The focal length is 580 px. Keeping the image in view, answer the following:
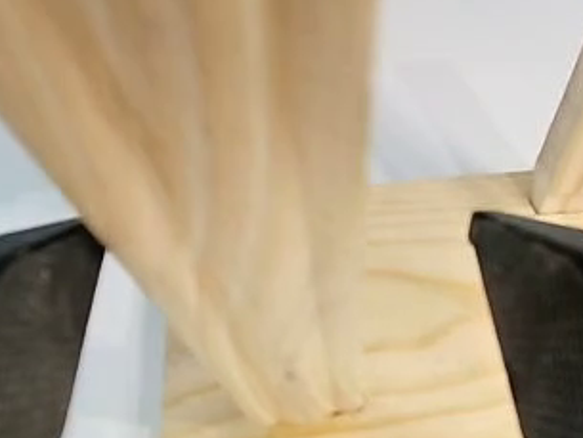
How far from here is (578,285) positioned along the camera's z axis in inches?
2.80

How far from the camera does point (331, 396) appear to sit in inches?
7.69

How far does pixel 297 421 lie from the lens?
207 mm

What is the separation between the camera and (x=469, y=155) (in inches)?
13.41

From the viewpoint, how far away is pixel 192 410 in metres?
0.216

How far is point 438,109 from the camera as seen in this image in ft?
1.221

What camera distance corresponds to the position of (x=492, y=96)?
0.385 metres

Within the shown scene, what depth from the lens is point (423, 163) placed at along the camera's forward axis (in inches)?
13.13
